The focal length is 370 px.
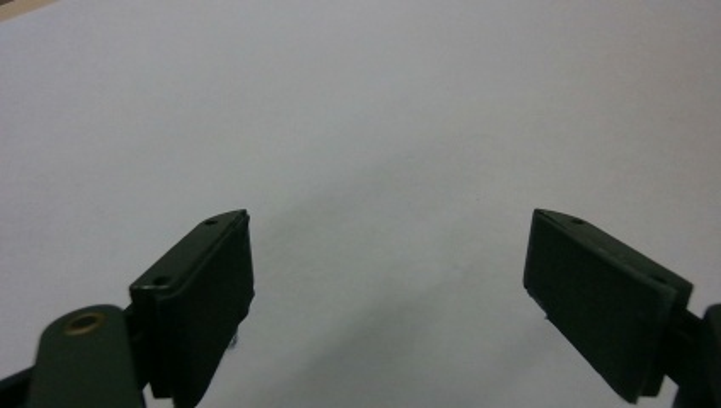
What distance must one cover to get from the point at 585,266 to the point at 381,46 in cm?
19.0

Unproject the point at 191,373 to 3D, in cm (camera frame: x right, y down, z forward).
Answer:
(-3.1, 3.0, 6.6)

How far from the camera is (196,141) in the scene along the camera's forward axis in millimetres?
201

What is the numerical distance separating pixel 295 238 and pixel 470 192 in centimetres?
8.1

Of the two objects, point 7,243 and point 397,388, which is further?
point 7,243

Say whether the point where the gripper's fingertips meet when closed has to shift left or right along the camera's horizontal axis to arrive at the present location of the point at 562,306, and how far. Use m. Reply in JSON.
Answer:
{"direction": "right", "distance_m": 0.039}

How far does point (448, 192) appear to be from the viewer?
0.546ft

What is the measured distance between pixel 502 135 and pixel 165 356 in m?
0.168

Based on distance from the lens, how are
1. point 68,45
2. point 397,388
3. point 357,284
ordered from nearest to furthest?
point 397,388, point 357,284, point 68,45

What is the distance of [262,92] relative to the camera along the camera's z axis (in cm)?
21.7

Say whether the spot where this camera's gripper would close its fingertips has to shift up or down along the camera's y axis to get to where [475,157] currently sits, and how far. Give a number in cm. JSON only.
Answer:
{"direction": "up", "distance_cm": 3.0}

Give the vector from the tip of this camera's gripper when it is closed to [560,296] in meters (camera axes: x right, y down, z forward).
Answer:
(0.039, 0.015, -0.025)

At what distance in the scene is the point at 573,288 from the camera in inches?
3.33

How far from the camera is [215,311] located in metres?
0.074

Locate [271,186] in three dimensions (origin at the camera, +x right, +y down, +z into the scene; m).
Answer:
(-0.043, -0.009, 0.179)

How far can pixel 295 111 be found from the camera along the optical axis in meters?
0.205

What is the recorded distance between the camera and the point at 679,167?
0.161 m

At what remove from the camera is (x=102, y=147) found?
0.206 meters

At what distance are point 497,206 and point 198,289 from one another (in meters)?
0.130

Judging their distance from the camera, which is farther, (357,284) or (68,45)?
(68,45)

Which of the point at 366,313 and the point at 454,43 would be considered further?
the point at 454,43

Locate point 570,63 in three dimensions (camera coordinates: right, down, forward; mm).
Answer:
(116, -78, 203)

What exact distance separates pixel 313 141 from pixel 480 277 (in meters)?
0.105

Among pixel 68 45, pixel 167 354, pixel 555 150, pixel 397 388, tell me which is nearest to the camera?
pixel 167 354

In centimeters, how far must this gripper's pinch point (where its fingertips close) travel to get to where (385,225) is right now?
4.8

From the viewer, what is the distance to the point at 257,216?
0.171 metres

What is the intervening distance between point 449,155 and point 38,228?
0.670 feet
